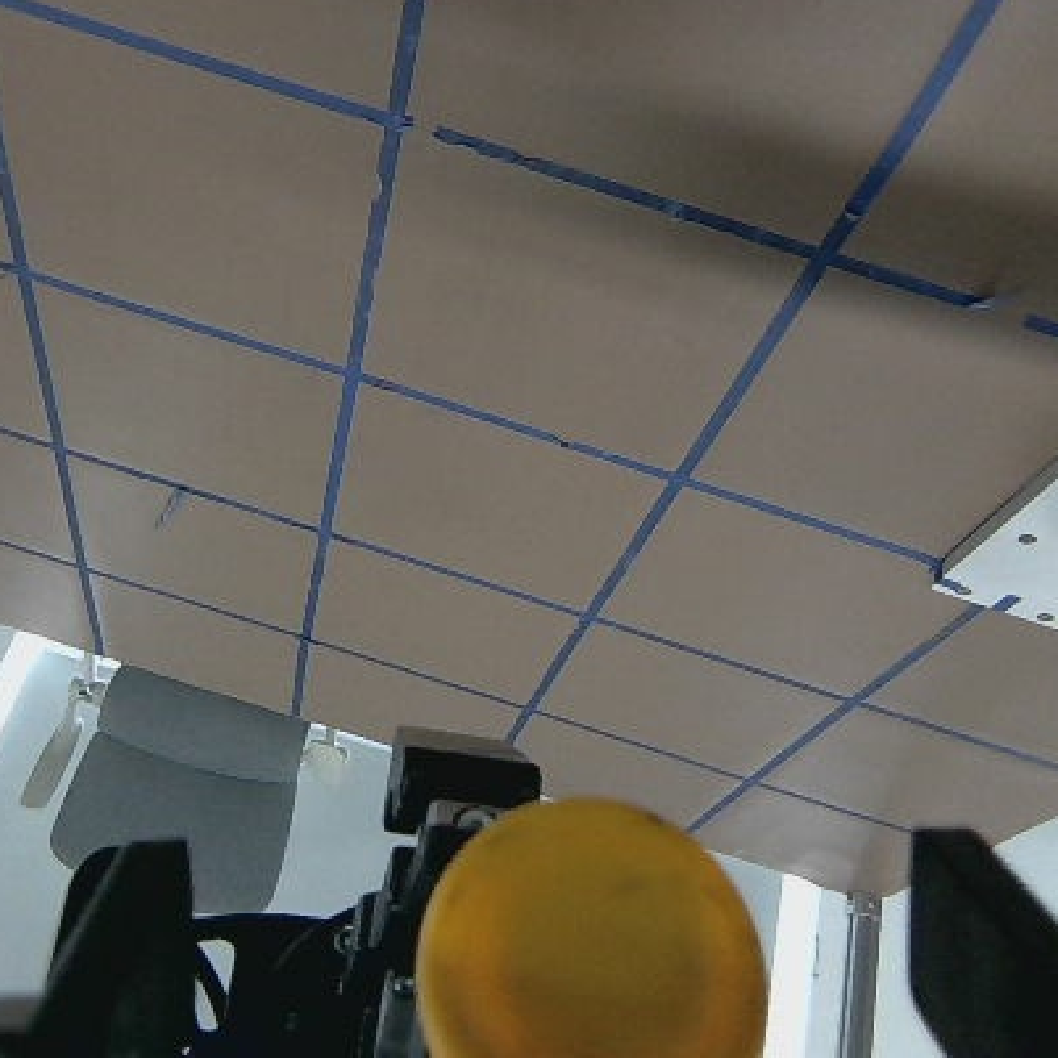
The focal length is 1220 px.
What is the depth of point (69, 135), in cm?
72.5
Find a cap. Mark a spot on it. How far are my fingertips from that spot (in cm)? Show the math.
Where the fingertips would meet: pixel (542, 867), depth ≈ 16.0 cm
Cap: pixel (593, 930), depth ≈ 15.6 cm
Forward = object depth - fingertip depth = 15.6 - 16.0 = -0.4 cm
Right of the fingertips ≈ 0.6 cm
Down from the fingertips ≈ 0.6 cm
Straight-line distance = sqrt(forward^2 + right^2 + down^2) = sqrt((-0.4)^2 + 0.6^2 + 0.6^2) = 0.9 cm
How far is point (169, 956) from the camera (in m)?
0.14
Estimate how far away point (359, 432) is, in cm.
91.0
